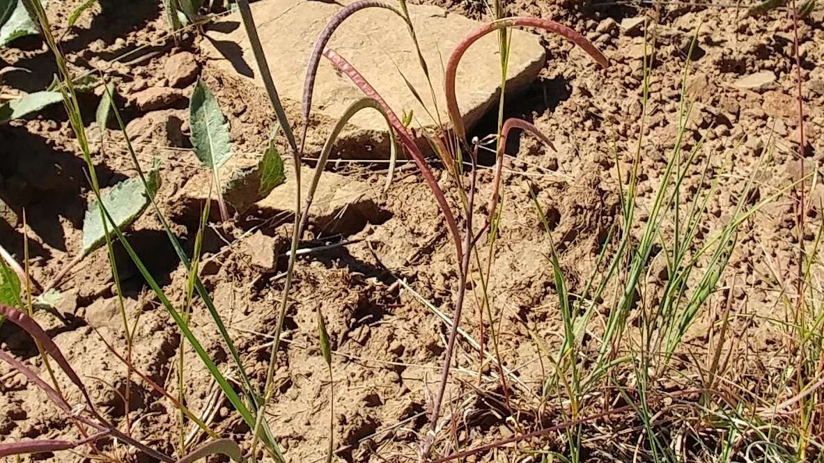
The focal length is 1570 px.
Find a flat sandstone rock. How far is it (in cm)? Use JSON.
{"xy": [375, 64], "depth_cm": 60.9}
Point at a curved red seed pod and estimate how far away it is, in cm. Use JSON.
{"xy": [405, 142], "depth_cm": 45.5}
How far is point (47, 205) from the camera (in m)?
0.588
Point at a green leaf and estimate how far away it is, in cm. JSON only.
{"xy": [2, 1], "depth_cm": 62.8}
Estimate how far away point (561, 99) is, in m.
0.605
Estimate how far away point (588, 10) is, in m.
0.638
